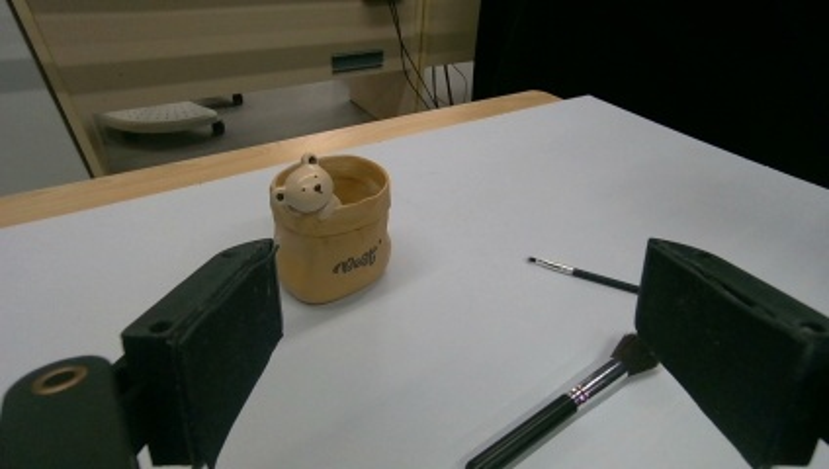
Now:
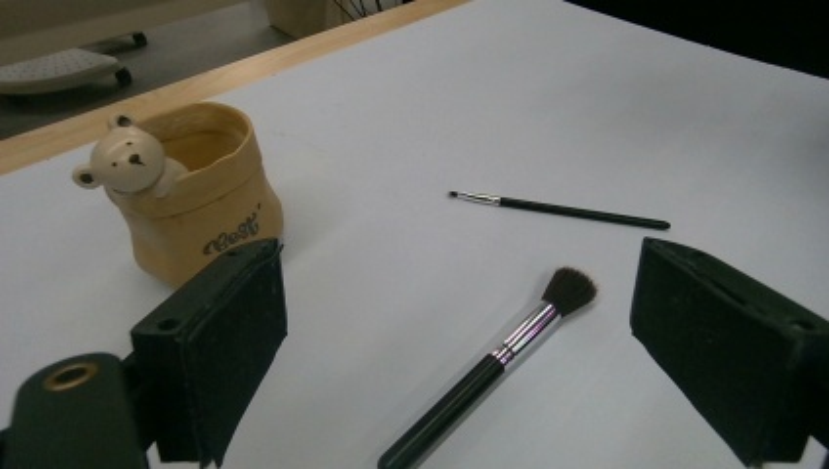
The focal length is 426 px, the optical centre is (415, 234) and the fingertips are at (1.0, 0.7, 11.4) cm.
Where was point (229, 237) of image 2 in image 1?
[355, 262]
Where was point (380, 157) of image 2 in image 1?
[469, 220]
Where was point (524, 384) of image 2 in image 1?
[594, 426]
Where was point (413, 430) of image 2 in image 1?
[499, 444]
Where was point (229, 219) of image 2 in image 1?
[358, 248]
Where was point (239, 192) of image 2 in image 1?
[371, 227]
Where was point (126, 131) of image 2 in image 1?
[312, 167]
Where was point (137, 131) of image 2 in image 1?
[319, 168]
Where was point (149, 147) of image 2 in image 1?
[327, 181]
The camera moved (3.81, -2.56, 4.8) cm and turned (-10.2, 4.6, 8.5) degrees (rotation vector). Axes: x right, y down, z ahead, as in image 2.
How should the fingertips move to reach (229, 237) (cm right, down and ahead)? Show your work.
Same point in image 1: (355, 262)
Lens distortion: small
Corrected for the turn = (355, 262) rotated by (10.2, -4.6, -8.5) degrees = (319, 197)
Shift in x = 319 - 229 = 90 px
Pixels from centre = 319 - 415 = -96 px
Depth = (focal length * move right - pixels from centre * move ahead) / shift = (426 * 3.81 - (-96) * 4.8) / 90 = (1623.06 - (-460.8)) / 90 = 2083.86 / 90 = 23.2 cm
Right of the camera = (x - centre x) * depth / focal length = (229 - 415) * 23.2 / 426 = -10.1 cm
Down from the camera = (y - centre y) * depth / focal length = (237 - 234) * 23.2 / 426 = 0.2 cm
Offset = (right, down, depth) - fingertips = (-10.1, 0.2, 23.2) - (1.0, 0.7, 11.4) = (-11.1, -0.5, 11.8) cm
Between the fingers? no
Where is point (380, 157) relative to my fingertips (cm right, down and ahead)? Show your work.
Same point in image 1: (469, 220)
Lens distortion: small
Corrected for the turn = (469, 220) rotated by (10.2, -4.6, -8.5) degrees = (427, 138)
Shift in x = 427 - 380 = 47 px
Pixels from centre = 427 - 415 = 12 px
Depth = (focal length * move right - pixels from centre * move ahead) / shift = (426 * 3.81 - 12 * 4.8) / 47 = (1623.06 - 57.6) / 47 = 1565.46 / 47 = 33.3 cm
Right of the camera = (x - centre x) * depth / focal length = (380 - 415) * 33.3 / 426 = -2.7 cm
Down from the camera = (y - centre y) * depth / focal length = (157 - 234) * 33.3 / 426 = -6.0 cm
Offset = (right, down, depth) - fingertips = (-2.7, -6.0, 33.3) - (1.0, 0.7, 11.4) = (-3.7, -6.7, 21.9) cm
Between the fingers? no
